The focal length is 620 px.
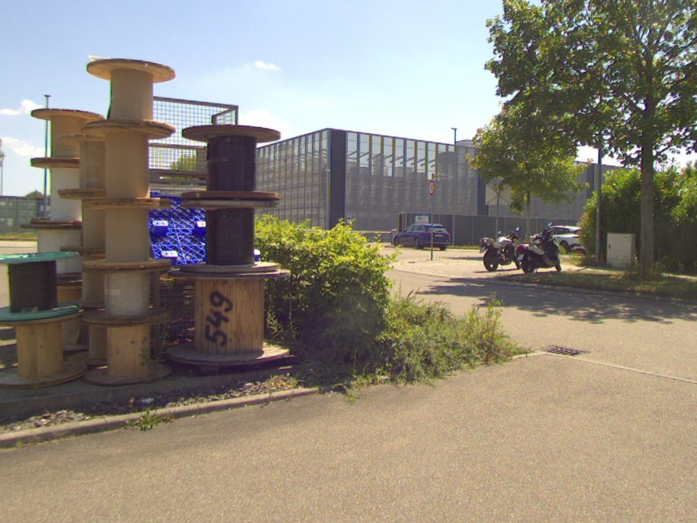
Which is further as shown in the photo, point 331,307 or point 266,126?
point 331,307

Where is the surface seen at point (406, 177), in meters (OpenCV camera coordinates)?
(5.12, -7.19, 54.63)

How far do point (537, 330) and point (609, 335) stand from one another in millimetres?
959

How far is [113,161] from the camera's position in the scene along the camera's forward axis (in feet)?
18.5

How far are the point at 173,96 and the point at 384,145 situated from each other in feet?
153

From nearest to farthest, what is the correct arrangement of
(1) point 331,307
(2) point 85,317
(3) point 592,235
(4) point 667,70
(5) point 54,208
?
(2) point 85,317, (1) point 331,307, (5) point 54,208, (4) point 667,70, (3) point 592,235

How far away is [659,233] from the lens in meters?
19.6

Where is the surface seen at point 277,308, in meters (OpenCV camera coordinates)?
(-0.87, 0.55, 7.62)

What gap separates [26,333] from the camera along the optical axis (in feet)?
18.4

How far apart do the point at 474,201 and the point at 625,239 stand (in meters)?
39.8

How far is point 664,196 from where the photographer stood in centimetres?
1965

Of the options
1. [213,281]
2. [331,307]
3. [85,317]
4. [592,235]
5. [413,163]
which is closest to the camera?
[85,317]

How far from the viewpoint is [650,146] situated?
15711 millimetres

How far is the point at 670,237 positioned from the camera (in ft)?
64.5

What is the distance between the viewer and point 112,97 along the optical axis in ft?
18.7

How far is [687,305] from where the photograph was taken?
11722 millimetres

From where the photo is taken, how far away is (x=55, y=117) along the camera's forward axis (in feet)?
22.9

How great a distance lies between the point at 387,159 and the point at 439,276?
38125mm

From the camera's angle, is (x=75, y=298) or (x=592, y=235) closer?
(x=75, y=298)

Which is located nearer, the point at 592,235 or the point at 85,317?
the point at 85,317

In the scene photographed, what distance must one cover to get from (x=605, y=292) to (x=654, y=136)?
182 inches

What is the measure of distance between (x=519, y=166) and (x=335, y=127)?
27.2 metres

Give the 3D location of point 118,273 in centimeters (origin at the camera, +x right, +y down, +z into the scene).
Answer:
(-210, 10, 567)
